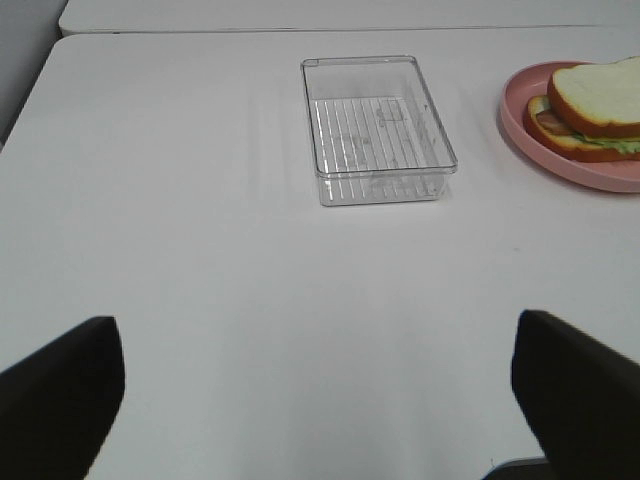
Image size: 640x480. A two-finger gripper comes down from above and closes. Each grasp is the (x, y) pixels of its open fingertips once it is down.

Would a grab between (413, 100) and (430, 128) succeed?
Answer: No

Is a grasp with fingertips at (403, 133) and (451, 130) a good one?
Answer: Yes

